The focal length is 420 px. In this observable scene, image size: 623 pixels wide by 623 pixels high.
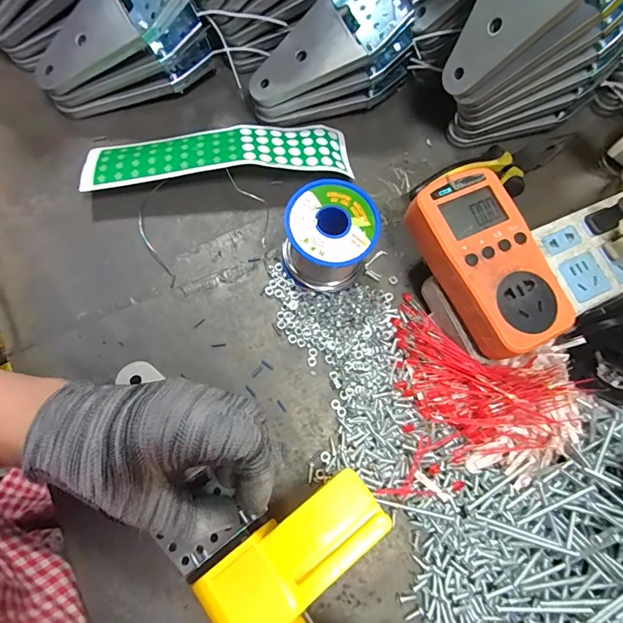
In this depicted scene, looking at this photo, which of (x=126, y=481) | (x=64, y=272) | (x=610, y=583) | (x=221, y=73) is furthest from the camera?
(x=221, y=73)

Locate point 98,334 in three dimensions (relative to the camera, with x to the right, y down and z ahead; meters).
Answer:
(-0.160, 0.017, 0.317)

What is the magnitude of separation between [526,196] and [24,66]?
472 mm

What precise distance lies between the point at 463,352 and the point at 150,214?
0.272 meters

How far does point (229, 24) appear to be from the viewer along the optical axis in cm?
35.9

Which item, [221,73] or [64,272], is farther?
[221,73]

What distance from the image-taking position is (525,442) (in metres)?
0.299

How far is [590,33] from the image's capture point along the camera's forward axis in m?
0.298

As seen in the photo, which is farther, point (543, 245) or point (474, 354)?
point (543, 245)

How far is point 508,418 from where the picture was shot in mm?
297

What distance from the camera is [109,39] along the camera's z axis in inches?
12.89

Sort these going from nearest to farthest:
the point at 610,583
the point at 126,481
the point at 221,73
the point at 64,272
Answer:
1. the point at 126,481
2. the point at 610,583
3. the point at 64,272
4. the point at 221,73

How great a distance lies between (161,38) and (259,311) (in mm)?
231

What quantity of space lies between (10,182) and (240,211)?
190mm

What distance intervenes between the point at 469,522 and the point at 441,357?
0.115m

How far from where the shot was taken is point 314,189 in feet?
0.984

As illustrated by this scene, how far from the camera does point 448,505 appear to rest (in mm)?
299

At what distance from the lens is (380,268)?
35.4cm

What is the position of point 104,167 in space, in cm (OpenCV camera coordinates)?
(-16.7, -11.6, 34.2)

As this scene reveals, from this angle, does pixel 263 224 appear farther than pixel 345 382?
Yes

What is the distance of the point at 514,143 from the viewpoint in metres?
0.410

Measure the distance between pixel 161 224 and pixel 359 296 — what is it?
6.84 inches

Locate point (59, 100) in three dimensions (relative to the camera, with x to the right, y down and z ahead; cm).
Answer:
(-21.1, -17.7, 35.4)
